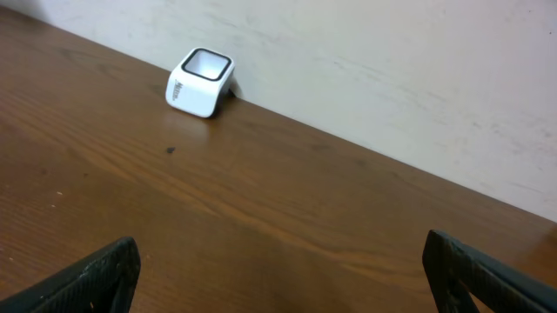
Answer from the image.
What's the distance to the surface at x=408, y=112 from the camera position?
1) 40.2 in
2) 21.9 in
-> 2) 21.9 in
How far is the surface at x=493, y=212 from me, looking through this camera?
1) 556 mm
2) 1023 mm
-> 1) 556 mm
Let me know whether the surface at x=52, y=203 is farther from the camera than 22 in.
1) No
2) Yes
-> 1) No
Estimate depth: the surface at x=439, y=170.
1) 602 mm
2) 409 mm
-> 1) 602 mm
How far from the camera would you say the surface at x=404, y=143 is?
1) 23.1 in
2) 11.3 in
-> 1) 23.1 in
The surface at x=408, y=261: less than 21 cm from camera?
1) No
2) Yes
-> 1) No
